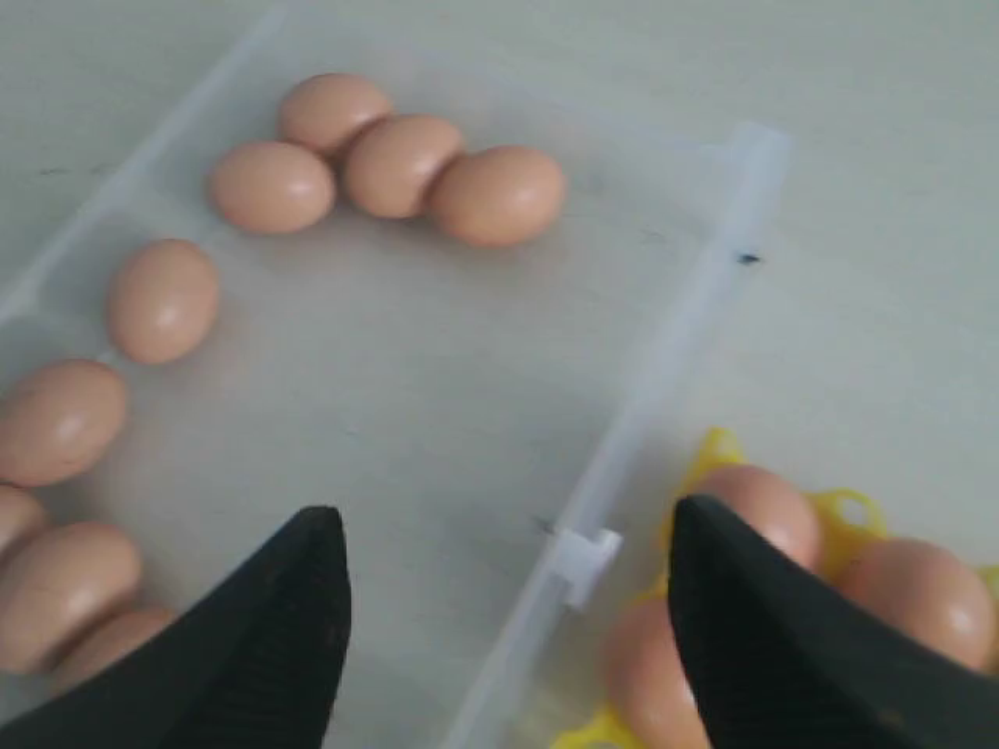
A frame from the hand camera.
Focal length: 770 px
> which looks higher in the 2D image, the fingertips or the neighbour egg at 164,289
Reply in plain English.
The neighbour egg at 164,289 is higher in the 2D image.
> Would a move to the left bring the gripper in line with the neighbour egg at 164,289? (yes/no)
yes
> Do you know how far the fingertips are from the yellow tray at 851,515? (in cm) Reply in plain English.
Straight-line range from the fingertips to the yellow tray: 17.3 centimeters.
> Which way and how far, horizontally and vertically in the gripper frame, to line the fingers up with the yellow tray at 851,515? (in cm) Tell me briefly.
You'd move 11.4 centimeters right and 6.5 centimeters down.
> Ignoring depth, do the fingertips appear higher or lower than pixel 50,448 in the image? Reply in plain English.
In the image, the fingertips appear lower than pixel 50,448.
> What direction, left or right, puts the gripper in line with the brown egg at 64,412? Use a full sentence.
To reach the brown egg at 64,412, the hand has to go left.
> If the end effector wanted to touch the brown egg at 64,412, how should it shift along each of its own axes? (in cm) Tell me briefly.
You'd move 16.2 centimeters left, 5.3 centimeters down and 16.6 centimeters forward.
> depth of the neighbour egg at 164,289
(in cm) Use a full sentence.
The camera depth at the neighbour egg at 164,289 is 31.6 centimeters.
